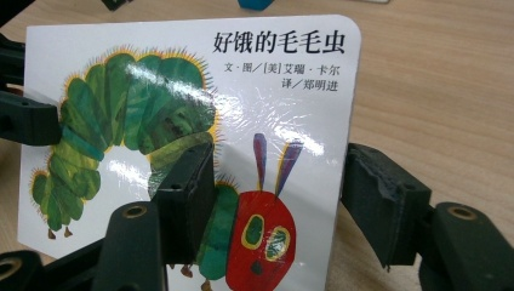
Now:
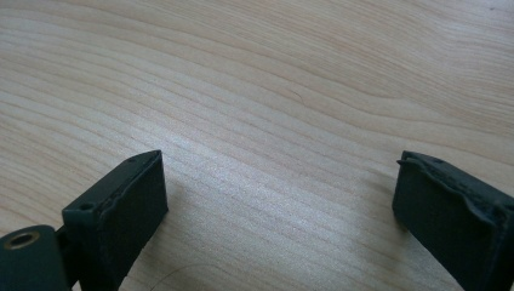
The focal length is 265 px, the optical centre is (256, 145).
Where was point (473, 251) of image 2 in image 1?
on the gripper
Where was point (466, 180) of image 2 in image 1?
on the gripper
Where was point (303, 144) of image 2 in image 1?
out of view
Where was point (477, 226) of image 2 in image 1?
on the gripper
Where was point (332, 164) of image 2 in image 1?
out of view
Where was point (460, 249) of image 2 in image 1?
on the gripper
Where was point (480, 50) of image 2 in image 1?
out of view
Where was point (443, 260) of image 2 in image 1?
on the gripper
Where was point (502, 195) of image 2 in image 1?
on the gripper
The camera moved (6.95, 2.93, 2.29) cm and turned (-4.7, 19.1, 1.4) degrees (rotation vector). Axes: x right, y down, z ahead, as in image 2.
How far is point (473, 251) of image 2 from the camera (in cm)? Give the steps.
In image 1: it moves with the camera, so can't triangulate
Estimated depth ≈ 5.7 cm
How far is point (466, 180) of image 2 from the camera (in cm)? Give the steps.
In image 1: it moves with the camera, so can't triangulate
Estimated depth ≈ 6.4 cm
